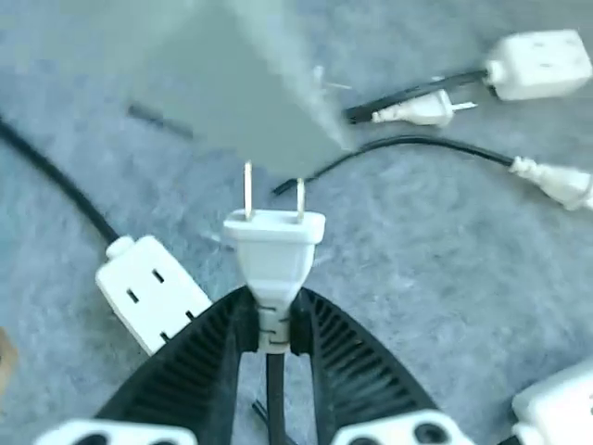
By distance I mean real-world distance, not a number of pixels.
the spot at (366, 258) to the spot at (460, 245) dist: 48 mm.
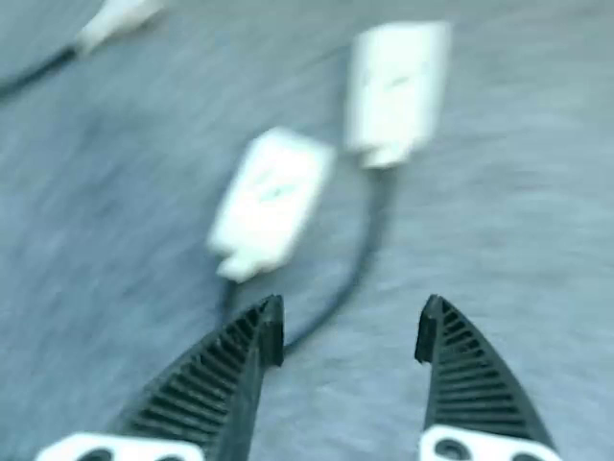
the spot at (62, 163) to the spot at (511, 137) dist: 199 mm.
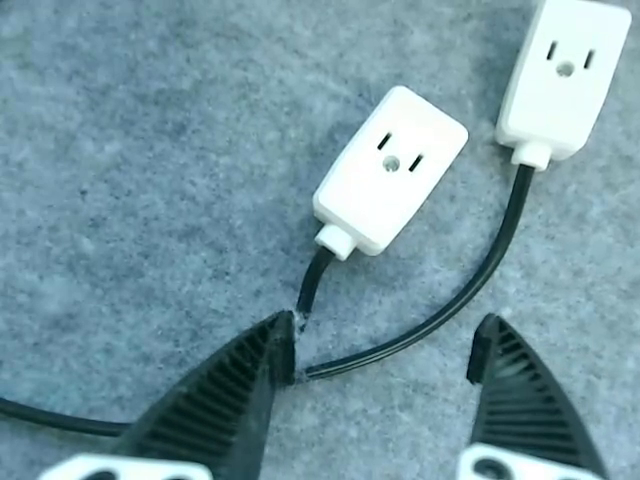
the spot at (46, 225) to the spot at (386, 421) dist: 127 mm.
